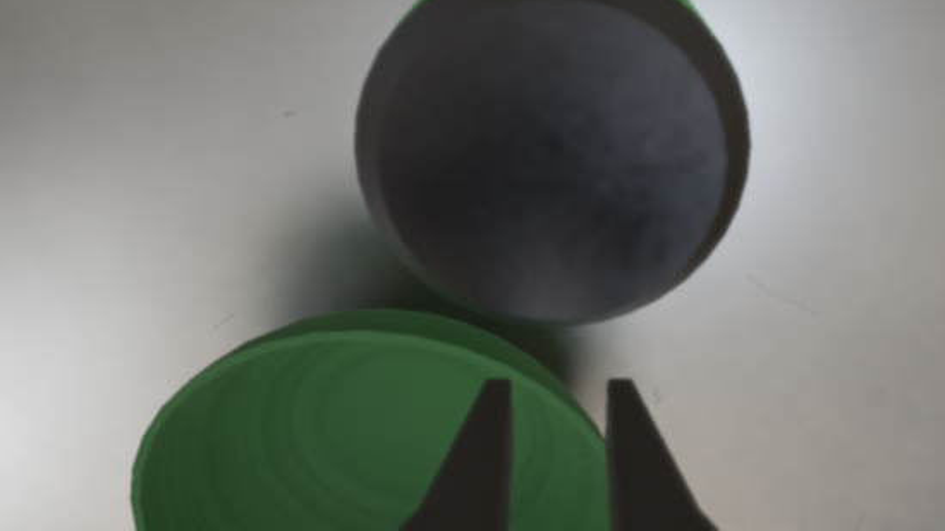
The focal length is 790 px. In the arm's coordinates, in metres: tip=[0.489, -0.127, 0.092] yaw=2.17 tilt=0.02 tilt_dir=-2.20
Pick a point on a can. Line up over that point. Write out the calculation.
Can: pixel (552, 126)
Where the gripper would land: (563, 98)
Error right in the image ≈ -0.001 m
Error up in the image ≈ 0.039 m, ignoring height (the point only appears below the landing spot because of the viewpoint)
Image right, in the arm's axes = (cos(yaw), sin(yaw)) = (cos(2.17), sin(2.17)) = (-0.564, 0.826)
Image up, in the arm's axes = (-sin(yaw), cos(yaw)) = (-0.826, -0.564)
Move = error right × image right + error up × image up = -0.001 × (-0.564, 0.826) + 0.039 × (-0.826, -0.564) = (-0.032, -0.023) m
Goal = tip + move = (0.489, -0.127) + (-0.032, -0.023) = (0.457, -0.150) m
Length of the move = √((-0.032)² + (-0.023)²) = 0.039 m
Already lined up (within 0.02 m)? 0.039 ≥ 0.02, so no
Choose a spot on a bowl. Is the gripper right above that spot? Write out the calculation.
Bowl: pixel (358, 432)
Where the gripper would land: (563, 98)
Error right in the image ≈ -0.076 m
Error up in the image ≈ -0.126 m
Image right, in the arm's axes = (cos(yaw), sin(yaw)) = (cos(2.17), sin(2.17)) = (-0.564, 0.826)
Image up, in the arm's axes = (-sin(yaw), cos(yaw)) = (-0.826, -0.564)
Move = error right × image right + error up × image up = -0.076 × (-0.564, 0.826) + (-0.126) × (-0.826, -0.564) = (0.147, 0.008) m
Goal = tip + move = (0.489, -0.127) + (0.147, 0.008) = (0.636, -0.119) m
Length of the move = √(0.147² + 0.008²) = 0.147 m
Lined up (within 0.02 m)? 0.147 ≥ 0.02, so no
